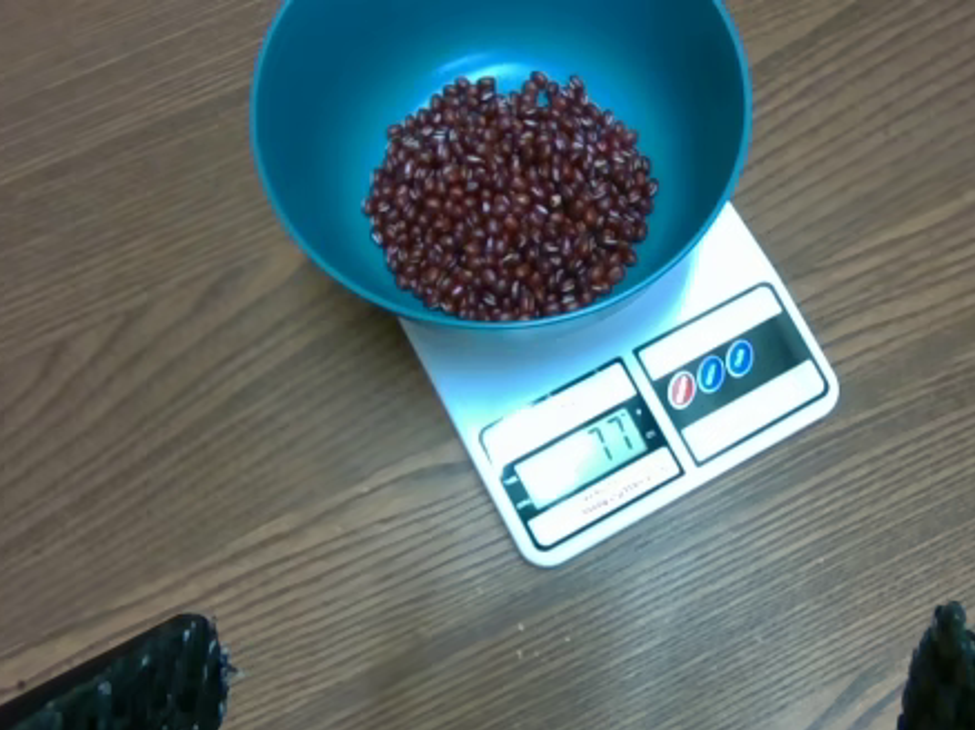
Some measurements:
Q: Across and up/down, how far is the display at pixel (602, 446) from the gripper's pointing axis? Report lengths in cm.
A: Right 1 cm / down 8 cm.
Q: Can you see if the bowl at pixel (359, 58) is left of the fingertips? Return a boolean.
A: True
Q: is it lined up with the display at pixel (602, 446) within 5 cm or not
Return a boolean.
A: False
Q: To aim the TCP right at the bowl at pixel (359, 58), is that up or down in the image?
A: Up.
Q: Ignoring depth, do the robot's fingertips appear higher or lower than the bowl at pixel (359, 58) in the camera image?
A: Lower.
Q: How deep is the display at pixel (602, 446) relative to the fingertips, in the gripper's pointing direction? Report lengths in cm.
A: 19 cm.
